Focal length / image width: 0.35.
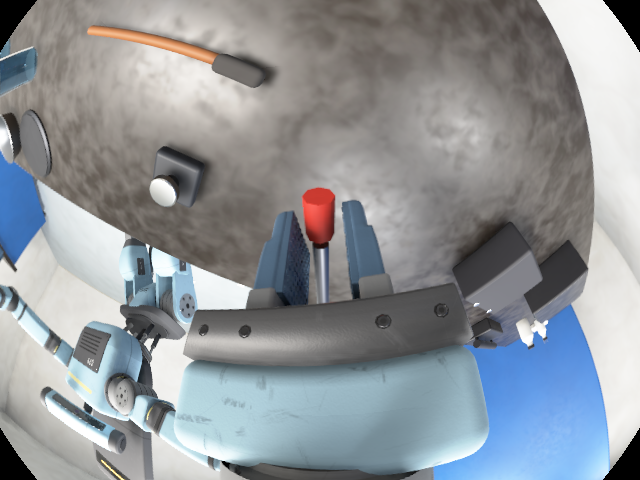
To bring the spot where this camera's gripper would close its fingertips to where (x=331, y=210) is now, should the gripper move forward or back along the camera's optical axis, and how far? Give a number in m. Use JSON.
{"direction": "back", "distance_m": 0.025}

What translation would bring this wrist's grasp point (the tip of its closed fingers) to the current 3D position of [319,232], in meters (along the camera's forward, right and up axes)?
(-0.019, -0.003, -0.002)

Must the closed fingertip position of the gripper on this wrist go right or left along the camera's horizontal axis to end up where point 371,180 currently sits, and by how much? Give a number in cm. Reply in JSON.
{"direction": "right", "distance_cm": 7.1}

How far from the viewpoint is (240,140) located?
261mm

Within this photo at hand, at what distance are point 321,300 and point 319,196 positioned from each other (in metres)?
0.095

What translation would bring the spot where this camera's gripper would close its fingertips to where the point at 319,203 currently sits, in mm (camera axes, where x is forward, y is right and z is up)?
(-29, -3, 11)

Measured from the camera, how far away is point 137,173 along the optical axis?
0.277 meters

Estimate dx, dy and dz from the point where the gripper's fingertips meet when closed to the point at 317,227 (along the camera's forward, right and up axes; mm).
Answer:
(-21, -4, 1)

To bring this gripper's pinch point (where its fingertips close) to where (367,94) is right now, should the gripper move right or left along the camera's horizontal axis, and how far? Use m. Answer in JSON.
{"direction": "right", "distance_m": 0.054}

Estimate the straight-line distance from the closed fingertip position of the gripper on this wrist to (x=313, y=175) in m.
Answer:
0.190

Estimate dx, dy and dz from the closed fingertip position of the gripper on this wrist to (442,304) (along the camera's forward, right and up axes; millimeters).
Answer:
(-74, 34, -24)

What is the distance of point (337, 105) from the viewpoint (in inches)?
9.15

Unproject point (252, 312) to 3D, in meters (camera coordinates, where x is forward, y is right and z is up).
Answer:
(0.070, -0.023, -0.024)

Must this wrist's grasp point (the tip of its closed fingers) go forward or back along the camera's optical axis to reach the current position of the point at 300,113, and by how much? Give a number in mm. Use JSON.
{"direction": "forward", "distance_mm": 108}

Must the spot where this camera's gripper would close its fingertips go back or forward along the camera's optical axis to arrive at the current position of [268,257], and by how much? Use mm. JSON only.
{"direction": "back", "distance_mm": 35}

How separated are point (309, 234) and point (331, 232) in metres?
0.012

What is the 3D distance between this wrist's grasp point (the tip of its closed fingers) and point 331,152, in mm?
182

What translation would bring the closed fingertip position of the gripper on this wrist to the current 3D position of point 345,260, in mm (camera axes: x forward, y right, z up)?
(295, 46, -45)

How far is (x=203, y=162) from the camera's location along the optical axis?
0.279m
